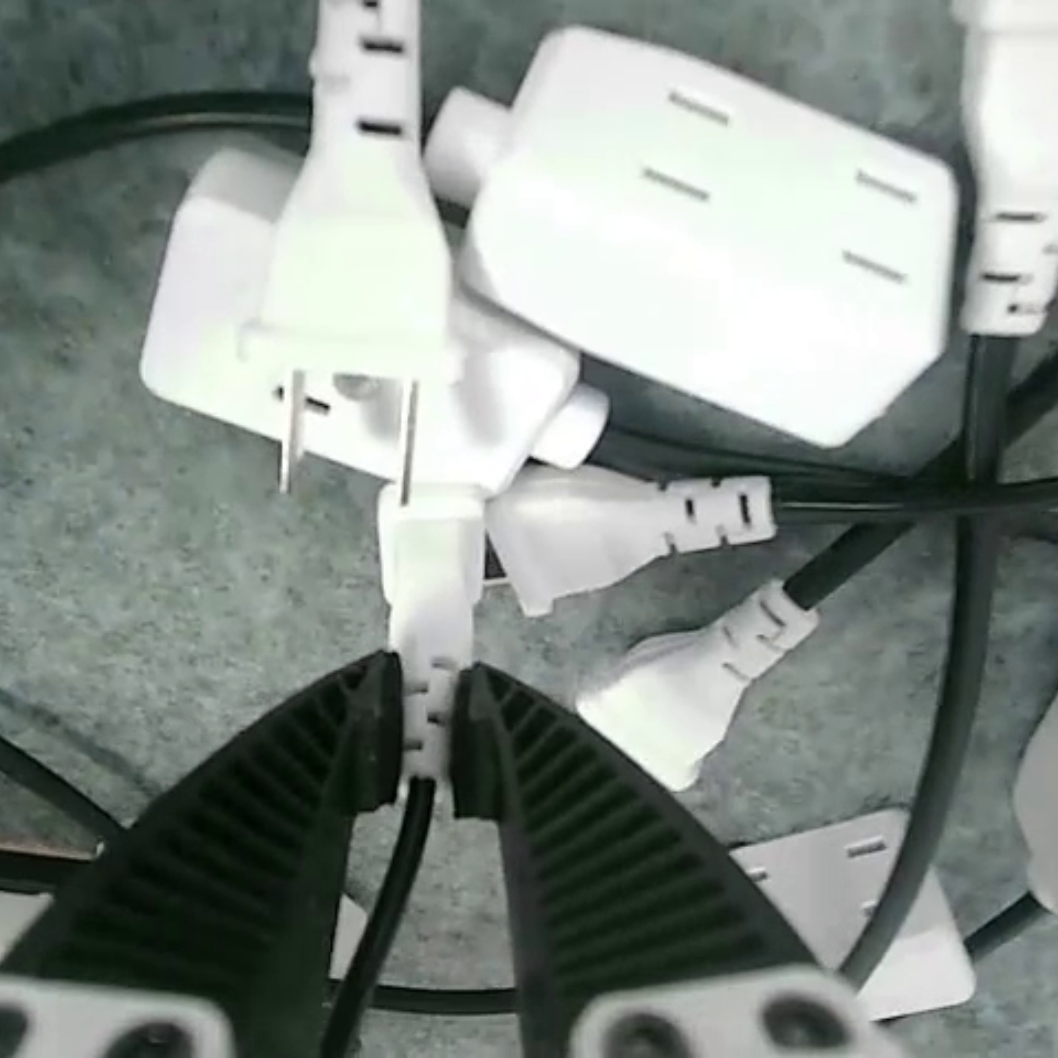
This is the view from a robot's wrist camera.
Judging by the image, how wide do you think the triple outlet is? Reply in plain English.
To grasp the triple outlet, the gripper must open about 3.3 cm.
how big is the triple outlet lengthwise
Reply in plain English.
A ruler laid along the triple outlet would read about 5.8 cm.
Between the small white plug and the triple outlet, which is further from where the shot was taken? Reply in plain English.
Of the triple outlet and the small white plug, the more distant from the viewpoint is the small white plug.
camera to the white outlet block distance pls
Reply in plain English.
From the lens, the white outlet block is about 11.6 cm away.
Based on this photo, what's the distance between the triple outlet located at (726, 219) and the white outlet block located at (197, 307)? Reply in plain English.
distance from the triple outlet to the white outlet block is roughly 6.1 cm
